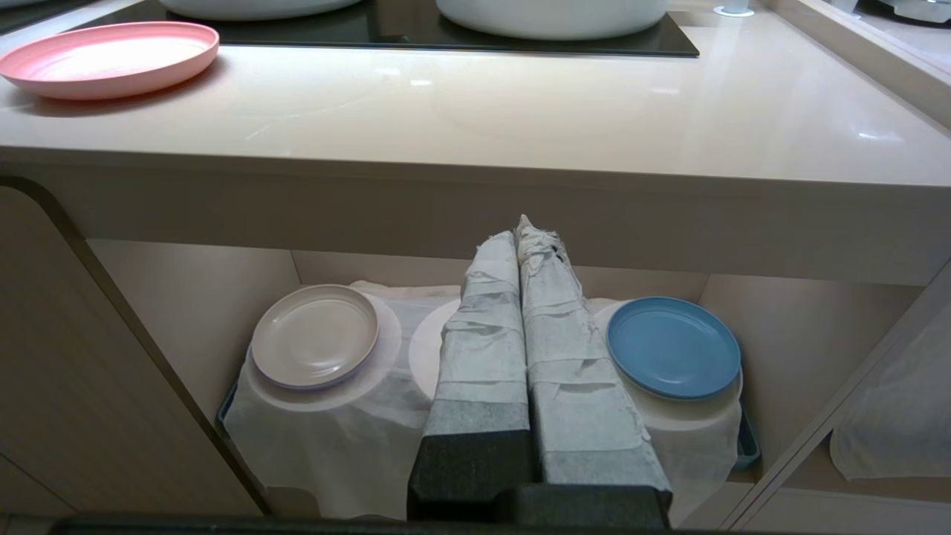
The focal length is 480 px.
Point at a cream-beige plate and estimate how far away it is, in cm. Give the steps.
Pixel: (313, 346)
Edge pixels: (270, 381), (359, 293)
Apparent span = sqrt((359 - 270)^2 + (381 - 293)^2) = 125 px
True span ≈ 18.8 cm
Distance from the camera = focal length * true span / apparent span = 480 * 18.8 / 125 = 72.2 cm
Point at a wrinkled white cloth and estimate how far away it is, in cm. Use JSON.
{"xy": [335, 431], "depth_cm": 67.3}
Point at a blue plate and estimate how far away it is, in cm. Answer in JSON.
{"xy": [673, 346], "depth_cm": 74.2}
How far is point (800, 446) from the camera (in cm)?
60.8
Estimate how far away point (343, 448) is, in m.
0.677
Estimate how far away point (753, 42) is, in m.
0.584
